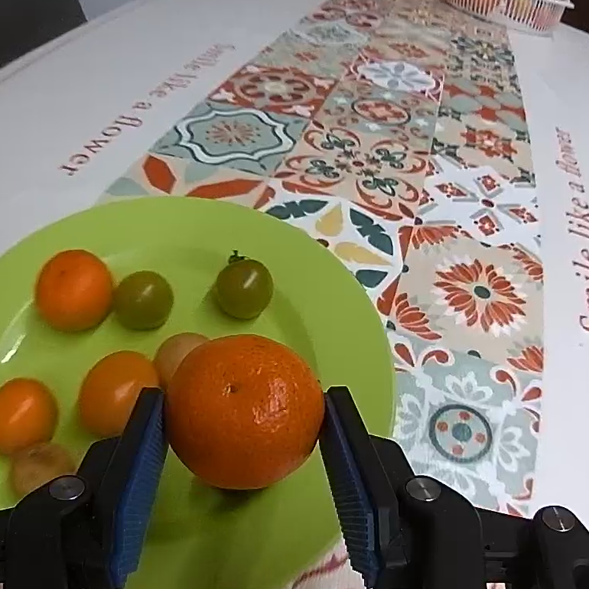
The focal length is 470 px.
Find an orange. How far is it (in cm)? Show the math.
Pixel: (243, 406)
Edge pixels: (166, 411), (323, 411)
Apparent span = 323 - 166 = 157 px
Real span: about 3.7 cm
Depth = focal length * real span / apparent span = 470 * 3.7 / 157 = 11.1 cm
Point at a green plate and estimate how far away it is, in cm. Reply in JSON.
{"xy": [218, 551], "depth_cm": 14.9}
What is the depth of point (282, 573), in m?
0.138
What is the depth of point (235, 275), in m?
0.220
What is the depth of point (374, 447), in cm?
8.9
